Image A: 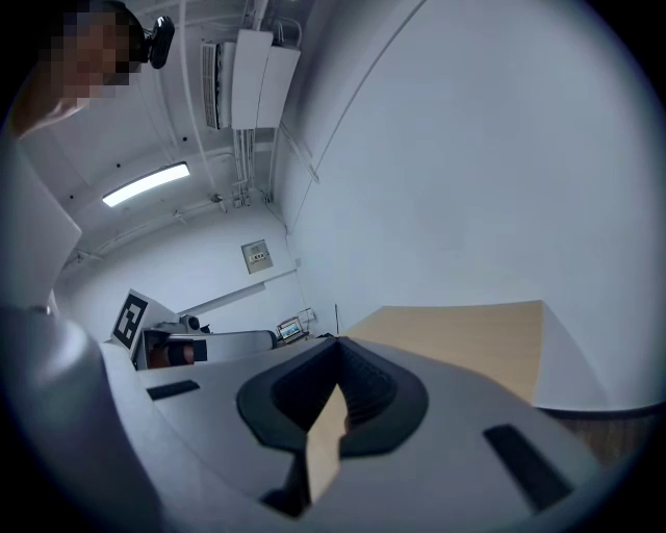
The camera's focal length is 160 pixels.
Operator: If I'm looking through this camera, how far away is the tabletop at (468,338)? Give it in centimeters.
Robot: 42 centimeters
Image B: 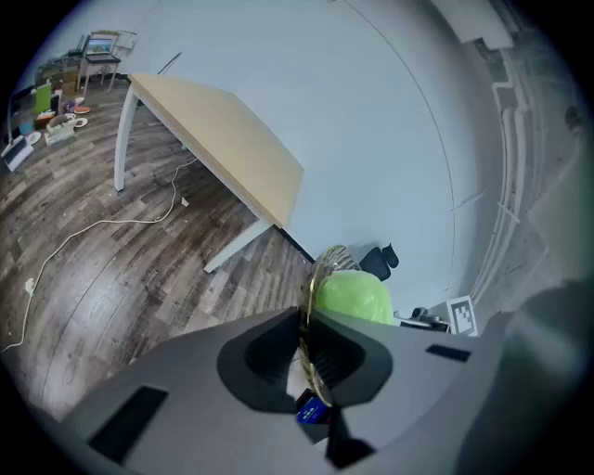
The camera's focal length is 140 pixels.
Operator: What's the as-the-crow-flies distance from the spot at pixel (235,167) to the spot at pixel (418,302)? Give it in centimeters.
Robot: 389 centimeters
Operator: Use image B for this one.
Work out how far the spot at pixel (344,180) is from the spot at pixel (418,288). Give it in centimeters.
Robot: 260 centimeters
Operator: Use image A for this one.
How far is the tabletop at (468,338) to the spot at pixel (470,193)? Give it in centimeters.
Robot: 54 centimeters
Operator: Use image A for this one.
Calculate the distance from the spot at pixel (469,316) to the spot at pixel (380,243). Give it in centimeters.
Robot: 66 centimeters
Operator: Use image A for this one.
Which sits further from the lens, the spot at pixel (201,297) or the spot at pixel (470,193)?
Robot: the spot at pixel (201,297)
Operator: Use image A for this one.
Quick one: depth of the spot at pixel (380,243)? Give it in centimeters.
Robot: 100 centimeters
